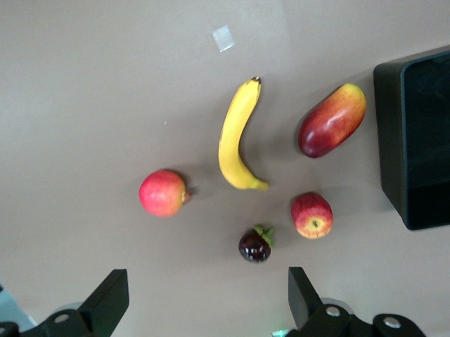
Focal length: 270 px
**Question:** What's the fingertip-to-target distance if the target is the banana?
**Answer:** roughly 11.3in

**Question:** does the gripper need to shift right to line up with the box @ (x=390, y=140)
Answer yes or no.
**Answer:** yes

**Question:** Is the tool tip left of the apple? Answer yes or no.
**Answer:** yes

**Question:** How far ahead of the fingertips, along the gripper's axis, is the box?
**Answer:** roughly 9.1in

**Question:** How far in front of the tool tip does the apple sit along the gripper's axis, ignoring sideways offset?
**Answer:** roughly 10.8in

